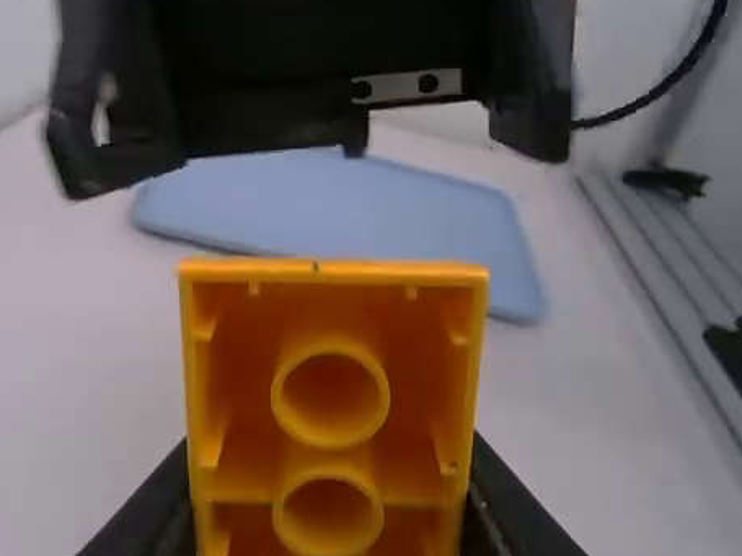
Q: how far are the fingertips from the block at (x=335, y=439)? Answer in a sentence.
Measured from the fingertips, the block at (x=335, y=439) is 2.4cm away.
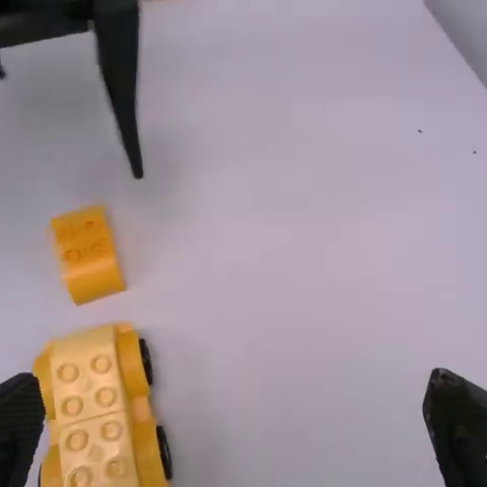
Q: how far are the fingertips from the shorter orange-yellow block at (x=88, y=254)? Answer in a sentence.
Measured from the fingertips, the shorter orange-yellow block at (x=88, y=254) is 16.9cm away.
